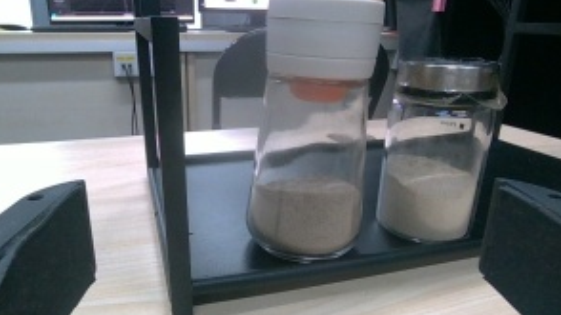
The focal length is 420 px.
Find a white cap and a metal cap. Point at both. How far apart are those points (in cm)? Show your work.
White cap: pixel (323, 39), depth ≈ 20.8 cm
Metal cap: pixel (449, 77), depth ≈ 24.6 cm
Gap in the image plane ≈ 8.3 cm
Depth gap = 24.6 - 20.8 = 3.8 cm
Distance = sqrt(gap in the image plane^2 + depth gap^2) = sqrt(8.3^2 + 3.8^2) = 9.1 cm
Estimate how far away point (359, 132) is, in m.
0.250
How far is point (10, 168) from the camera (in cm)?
44.9
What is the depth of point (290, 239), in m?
0.255
